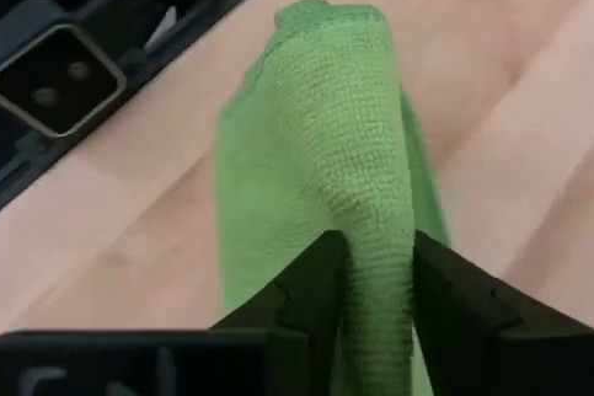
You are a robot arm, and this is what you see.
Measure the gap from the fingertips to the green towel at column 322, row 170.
2.6 centimetres
